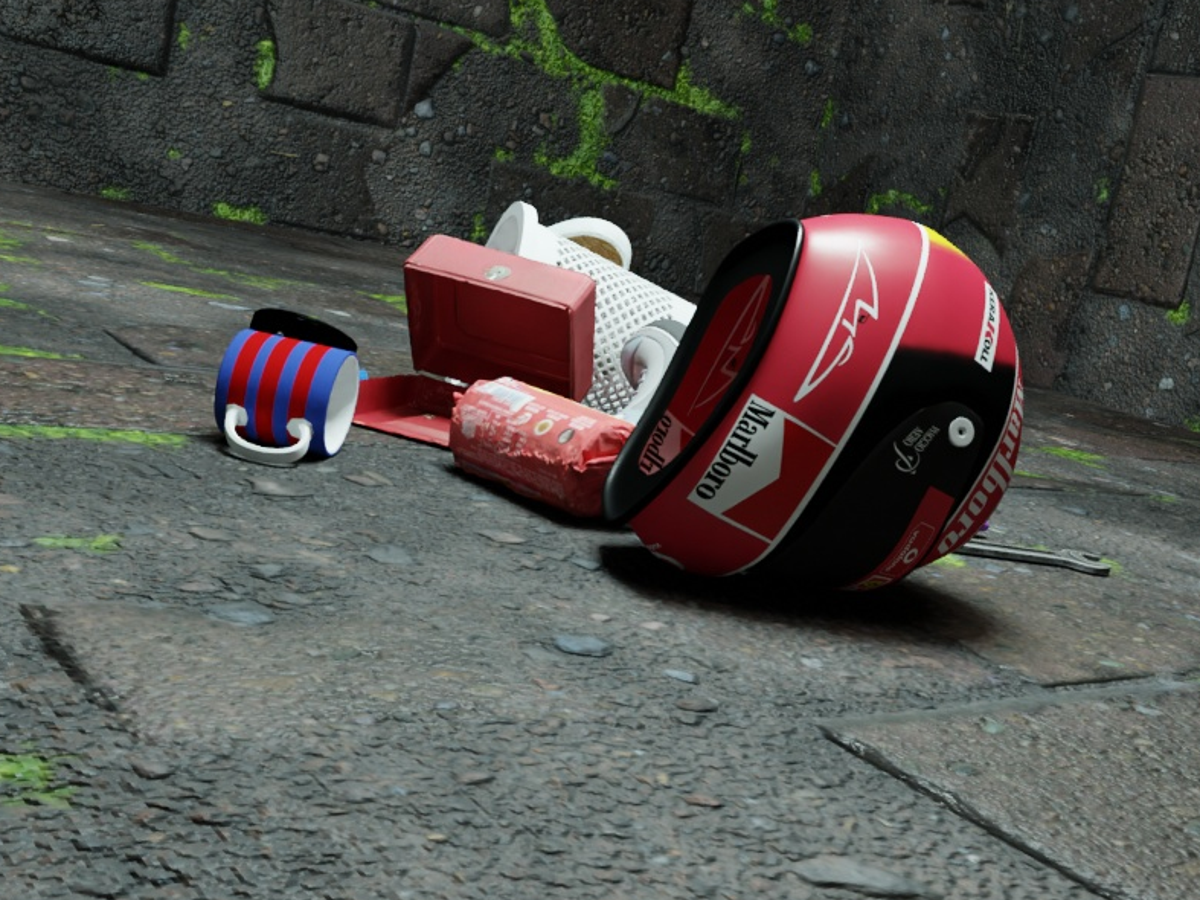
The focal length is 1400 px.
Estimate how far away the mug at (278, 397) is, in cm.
96.1
